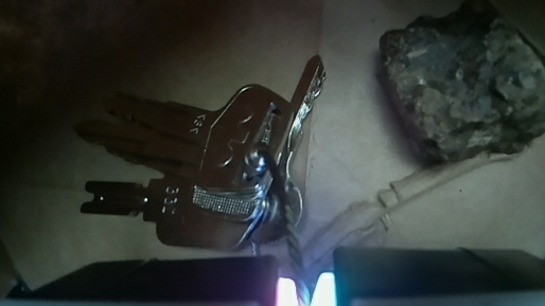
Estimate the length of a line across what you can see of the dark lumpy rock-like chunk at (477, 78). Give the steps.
Real span ≈ 2.6 cm
Endpoints: (402, 116), (534, 51)
Span in the image = sqrt((534 - 402)^2 + (116 - 51)^2) = 147 px
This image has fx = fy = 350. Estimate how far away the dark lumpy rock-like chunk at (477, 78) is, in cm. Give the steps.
Depth = focal length * real span / span in the image = 350 * 2.6 / 147 = 6.2 cm
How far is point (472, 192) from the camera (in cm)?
8.9
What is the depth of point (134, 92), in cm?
9.8
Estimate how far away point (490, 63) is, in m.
0.062
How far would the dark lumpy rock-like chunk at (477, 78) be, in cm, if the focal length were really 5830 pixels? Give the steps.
Depth = focal length * real span / span in the image = 5830 * 2.6 / 147 = 103.1 cm
